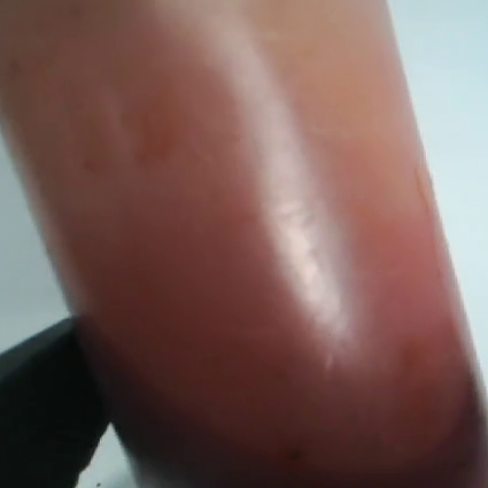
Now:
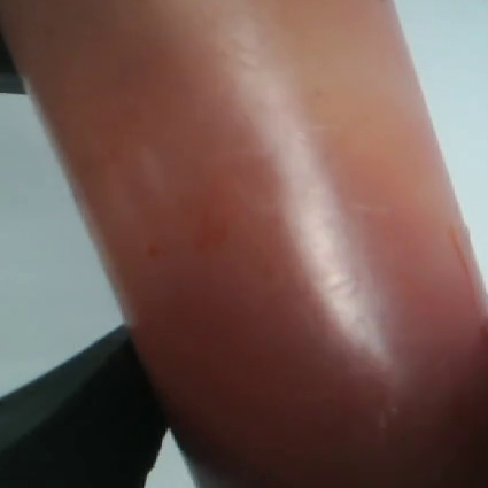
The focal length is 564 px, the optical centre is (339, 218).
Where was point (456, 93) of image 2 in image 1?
[421, 60]
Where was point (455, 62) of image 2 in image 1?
[421, 28]
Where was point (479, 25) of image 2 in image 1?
out of view
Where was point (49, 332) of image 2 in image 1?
out of view
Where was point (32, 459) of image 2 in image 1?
out of view
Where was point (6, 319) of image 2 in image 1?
out of view
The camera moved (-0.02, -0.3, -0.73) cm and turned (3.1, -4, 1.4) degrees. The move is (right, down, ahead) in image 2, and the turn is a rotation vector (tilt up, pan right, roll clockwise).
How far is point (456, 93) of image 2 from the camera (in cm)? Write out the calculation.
Match in image 1: (421, 60)
Lens distortion: small
With the camera's turn undone = (421, 60) rotated by (-3.1, 4, -1.4) degrees = (457, 88)
Parallax in y = 88 - 93 = -5 px, too small to triangulate
Estimated depth: about 54.5 cm
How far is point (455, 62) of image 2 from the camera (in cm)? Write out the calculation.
Match in image 1: (421, 28)
Lens distortion: small
With the camera's turn undone = (421, 28) rotated by (-3.1, 4, -1.4) degrees = (456, 57)
Parallax in y = 57 - 62 = -5 px, too small to triangulate
Estimated depth: about 59.0 cm
